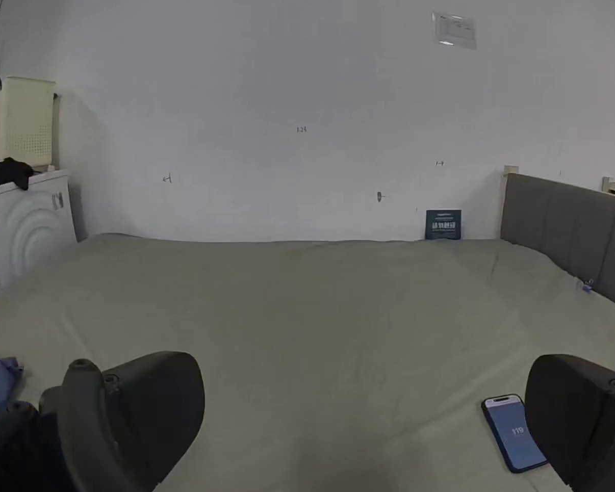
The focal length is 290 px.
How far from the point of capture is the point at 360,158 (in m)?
1.170

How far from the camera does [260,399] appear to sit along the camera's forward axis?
1.466ft

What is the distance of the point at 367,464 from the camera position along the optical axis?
1.058 feet

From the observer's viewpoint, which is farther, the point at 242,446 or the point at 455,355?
the point at 455,355

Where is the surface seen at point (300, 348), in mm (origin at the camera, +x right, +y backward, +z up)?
(-21, -572, -207)

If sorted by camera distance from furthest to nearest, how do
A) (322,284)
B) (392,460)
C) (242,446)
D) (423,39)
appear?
(423,39), (322,284), (242,446), (392,460)

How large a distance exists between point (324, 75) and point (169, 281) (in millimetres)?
973

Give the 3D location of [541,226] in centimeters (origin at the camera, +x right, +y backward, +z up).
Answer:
(84.4, -81.7, 5.5)

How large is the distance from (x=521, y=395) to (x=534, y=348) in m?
0.140

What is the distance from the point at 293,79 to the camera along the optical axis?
1.083 metres

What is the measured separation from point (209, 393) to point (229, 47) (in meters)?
1.266

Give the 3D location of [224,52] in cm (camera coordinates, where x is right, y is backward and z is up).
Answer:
(-40.8, -106.4, 81.9)

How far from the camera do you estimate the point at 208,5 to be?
99.0 centimetres

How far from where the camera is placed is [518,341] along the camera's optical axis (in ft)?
1.585

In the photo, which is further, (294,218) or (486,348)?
(294,218)

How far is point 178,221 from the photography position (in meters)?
1.315

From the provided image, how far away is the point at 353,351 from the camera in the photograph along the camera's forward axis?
55.6cm

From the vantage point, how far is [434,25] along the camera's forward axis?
93.7cm

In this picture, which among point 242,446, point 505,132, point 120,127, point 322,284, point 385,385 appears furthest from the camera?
point 120,127

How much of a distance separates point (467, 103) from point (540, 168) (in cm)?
53.8

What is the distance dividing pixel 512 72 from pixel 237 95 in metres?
1.291

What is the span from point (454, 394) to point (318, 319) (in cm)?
34.4
